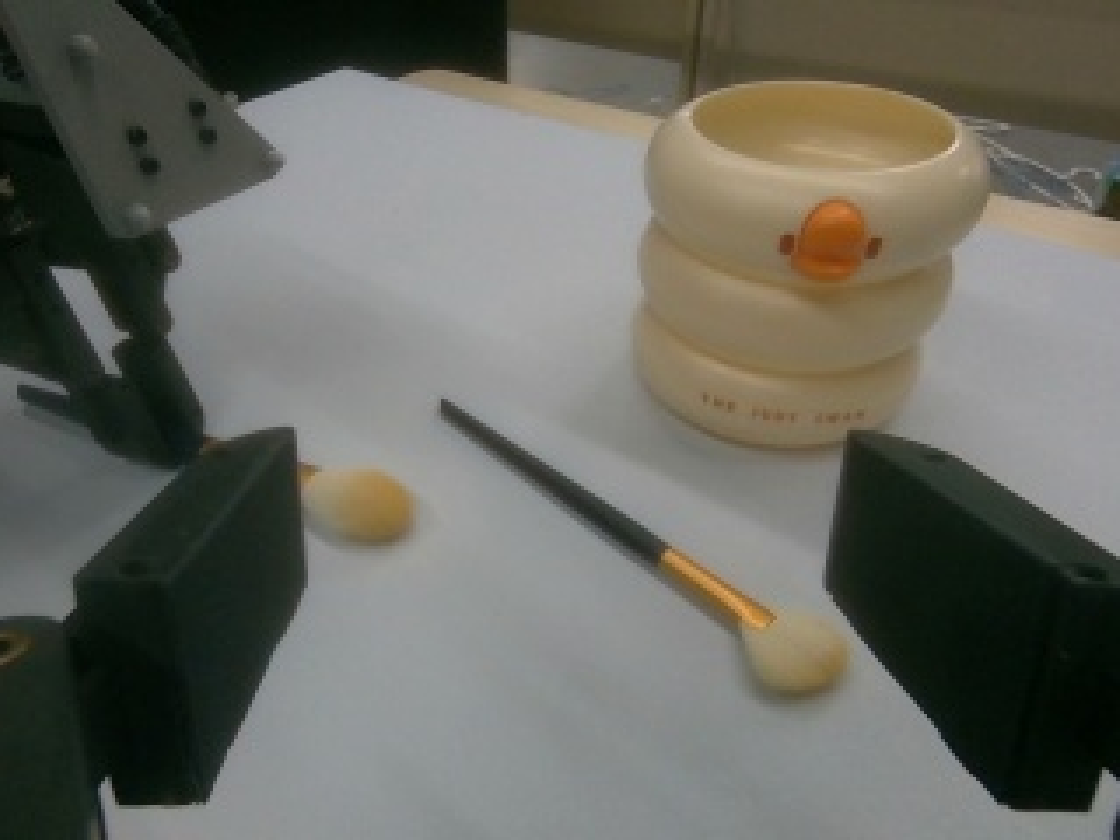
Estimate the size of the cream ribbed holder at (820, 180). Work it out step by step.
Real size ≈ 12.8 cm
Edge pixels: (795, 444), (824, 81)
Size in the image = √((824 − 795)² + (444 − 81)²) = 364 px
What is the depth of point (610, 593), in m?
0.225
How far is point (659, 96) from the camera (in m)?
2.307
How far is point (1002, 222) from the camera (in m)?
0.430
